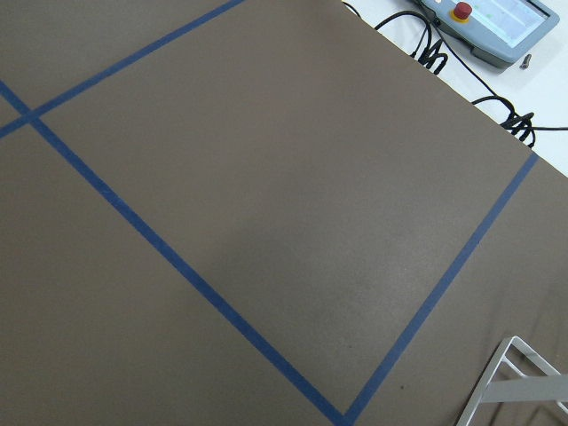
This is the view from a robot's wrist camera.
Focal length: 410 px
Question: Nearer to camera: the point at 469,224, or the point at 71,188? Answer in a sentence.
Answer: I'd say the point at 71,188.

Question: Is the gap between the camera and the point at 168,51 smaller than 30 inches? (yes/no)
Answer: yes

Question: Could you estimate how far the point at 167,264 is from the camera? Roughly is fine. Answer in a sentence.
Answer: It's 14 inches away.

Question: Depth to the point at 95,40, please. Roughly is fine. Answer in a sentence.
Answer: Its depth is about 17 inches.

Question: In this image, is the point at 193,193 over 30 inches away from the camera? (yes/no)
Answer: no

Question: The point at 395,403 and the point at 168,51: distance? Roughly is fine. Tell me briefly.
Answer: Around 16 inches, point to point.

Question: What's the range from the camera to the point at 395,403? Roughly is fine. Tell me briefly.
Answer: 13 inches or so.

